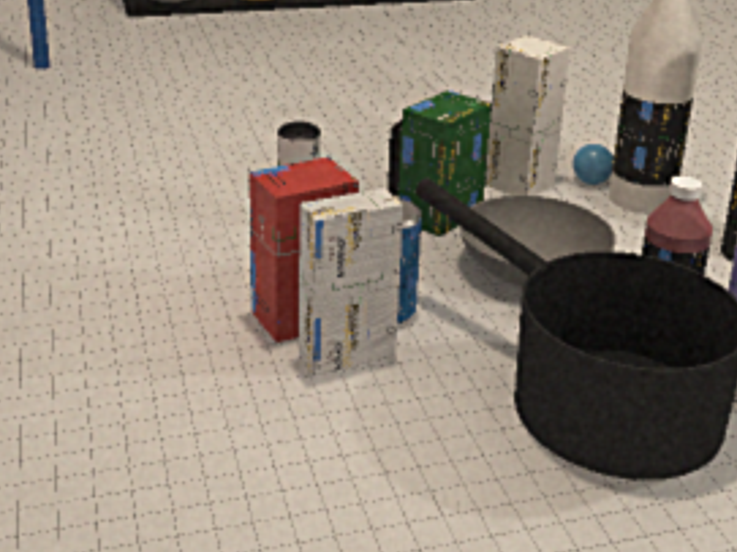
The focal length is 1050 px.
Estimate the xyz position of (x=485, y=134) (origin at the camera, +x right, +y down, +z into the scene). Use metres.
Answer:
(0.146, -0.177, 1.301)

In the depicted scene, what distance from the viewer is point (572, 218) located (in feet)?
4.19

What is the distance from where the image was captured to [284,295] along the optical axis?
1.07 m

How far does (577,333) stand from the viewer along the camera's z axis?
3.559ft

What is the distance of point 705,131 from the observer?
163.0 cm

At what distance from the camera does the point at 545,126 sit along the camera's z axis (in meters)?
1.37

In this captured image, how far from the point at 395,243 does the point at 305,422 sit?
7.36 inches

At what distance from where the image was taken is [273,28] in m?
2.04

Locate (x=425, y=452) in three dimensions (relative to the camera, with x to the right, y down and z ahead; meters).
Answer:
(0.050, 0.154, 0.956)

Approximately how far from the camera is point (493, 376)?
1.06 m

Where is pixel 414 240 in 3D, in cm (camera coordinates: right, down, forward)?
(4.7, -3.8, 108.7)

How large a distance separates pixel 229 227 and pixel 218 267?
10.1 cm

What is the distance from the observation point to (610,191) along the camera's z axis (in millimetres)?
1406

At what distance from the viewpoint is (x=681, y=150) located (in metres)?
1.34
